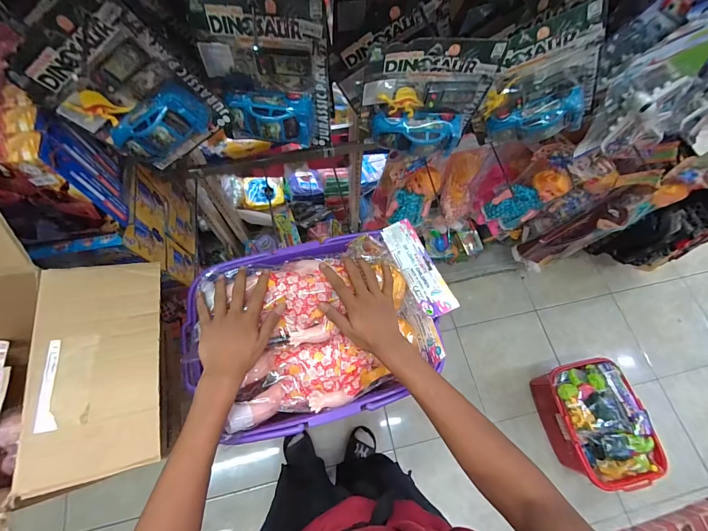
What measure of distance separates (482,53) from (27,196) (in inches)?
27.57

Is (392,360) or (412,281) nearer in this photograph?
(392,360)

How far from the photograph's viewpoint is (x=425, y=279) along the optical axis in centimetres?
56.2

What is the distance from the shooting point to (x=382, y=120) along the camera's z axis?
54.2 cm

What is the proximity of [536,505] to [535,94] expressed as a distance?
23.37 inches

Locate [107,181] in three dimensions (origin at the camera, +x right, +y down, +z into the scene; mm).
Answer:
(-445, -153, 580)

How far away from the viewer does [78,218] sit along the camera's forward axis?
1.820 feet

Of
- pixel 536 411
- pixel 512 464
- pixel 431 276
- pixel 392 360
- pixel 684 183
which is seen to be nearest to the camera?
pixel 512 464

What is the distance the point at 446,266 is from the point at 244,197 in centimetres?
97.8

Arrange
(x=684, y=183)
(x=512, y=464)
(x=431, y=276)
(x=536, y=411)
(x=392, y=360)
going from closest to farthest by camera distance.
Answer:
(x=512, y=464) → (x=392, y=360) → (x=431, y=276) → (x=684, y=183) → (x=536, y=411)

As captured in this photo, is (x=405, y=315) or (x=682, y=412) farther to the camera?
(x=682, y=412)

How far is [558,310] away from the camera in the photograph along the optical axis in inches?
59.16

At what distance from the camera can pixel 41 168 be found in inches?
17.26

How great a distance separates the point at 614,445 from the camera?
42.34 inches

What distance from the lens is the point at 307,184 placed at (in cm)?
149.0

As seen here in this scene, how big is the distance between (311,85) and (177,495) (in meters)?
0.570

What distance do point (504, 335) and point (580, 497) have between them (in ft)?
2.052

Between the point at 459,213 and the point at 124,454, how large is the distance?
107.4 cm

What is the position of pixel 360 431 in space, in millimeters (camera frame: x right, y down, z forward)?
(28, 664, 1281)

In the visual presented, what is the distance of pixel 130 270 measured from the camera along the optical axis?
0.441m

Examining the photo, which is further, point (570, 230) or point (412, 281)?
point (570, 230)

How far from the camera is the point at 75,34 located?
0.401 metres

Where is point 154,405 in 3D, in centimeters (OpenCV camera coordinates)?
(-23.2, 16.3, 37.3)
